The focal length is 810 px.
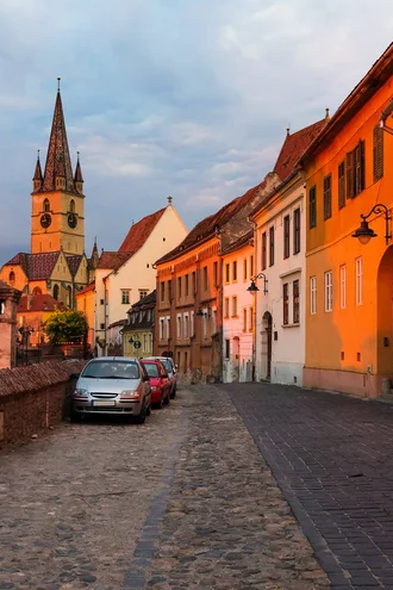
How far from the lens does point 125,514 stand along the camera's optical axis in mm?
7889

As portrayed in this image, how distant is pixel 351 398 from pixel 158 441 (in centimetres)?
1020

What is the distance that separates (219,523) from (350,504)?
141cm

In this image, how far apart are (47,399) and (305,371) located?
16.3m

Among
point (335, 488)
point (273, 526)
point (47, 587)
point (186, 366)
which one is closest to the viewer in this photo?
point (47, 587)

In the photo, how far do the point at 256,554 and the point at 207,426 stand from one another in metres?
11.5

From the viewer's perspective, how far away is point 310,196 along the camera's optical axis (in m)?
30.3

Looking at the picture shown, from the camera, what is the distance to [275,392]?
28.9 m

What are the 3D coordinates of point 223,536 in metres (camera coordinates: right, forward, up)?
(0.23, 6.91, -2.05)

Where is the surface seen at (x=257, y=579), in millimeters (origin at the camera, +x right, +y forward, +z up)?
(417, 5542, -1936)

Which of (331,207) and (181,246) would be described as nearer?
(331,207)

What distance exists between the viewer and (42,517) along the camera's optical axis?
25.2 feet

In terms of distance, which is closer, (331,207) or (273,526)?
(273,526)

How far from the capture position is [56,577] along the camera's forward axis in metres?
5.60

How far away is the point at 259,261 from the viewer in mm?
41629

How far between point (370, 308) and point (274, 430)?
310 inches

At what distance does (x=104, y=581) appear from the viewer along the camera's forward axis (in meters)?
5.50

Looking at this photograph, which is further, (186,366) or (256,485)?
(186,366)

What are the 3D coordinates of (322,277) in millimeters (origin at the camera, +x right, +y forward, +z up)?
(4384, 28401, 624)

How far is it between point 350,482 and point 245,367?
117 ft

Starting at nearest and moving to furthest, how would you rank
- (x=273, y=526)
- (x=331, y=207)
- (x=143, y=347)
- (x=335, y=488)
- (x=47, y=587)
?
(x=47, y=587) < (x=273, y=526) < (x=335, y=488) < (x=331, y=207) < (x=143, y=347)

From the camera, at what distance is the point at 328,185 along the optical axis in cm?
2749

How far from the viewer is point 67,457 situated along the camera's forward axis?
12.3m
